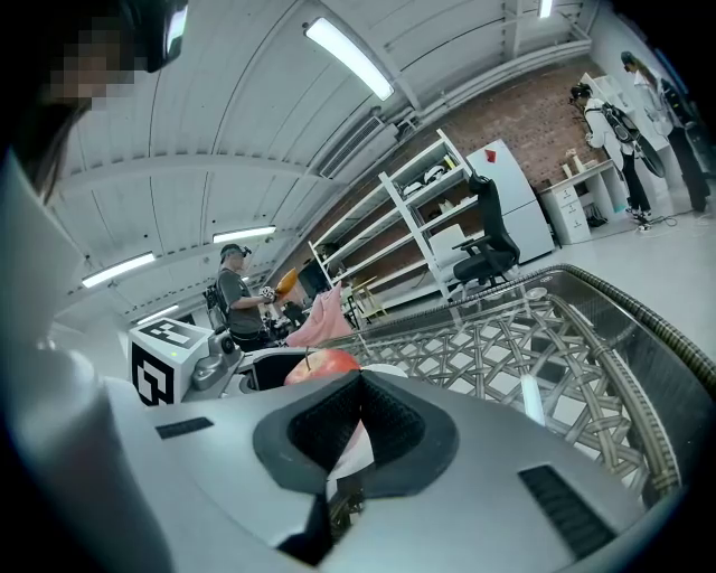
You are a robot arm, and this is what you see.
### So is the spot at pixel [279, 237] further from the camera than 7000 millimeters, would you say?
no

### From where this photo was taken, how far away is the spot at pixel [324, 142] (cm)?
204.7 centimeters

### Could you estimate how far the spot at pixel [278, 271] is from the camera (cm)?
481.2 centimeters

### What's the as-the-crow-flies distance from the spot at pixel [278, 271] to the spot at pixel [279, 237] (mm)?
1310 millimeters

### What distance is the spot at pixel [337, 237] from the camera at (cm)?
357.5 centimeters

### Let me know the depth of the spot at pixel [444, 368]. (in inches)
6.6 inches

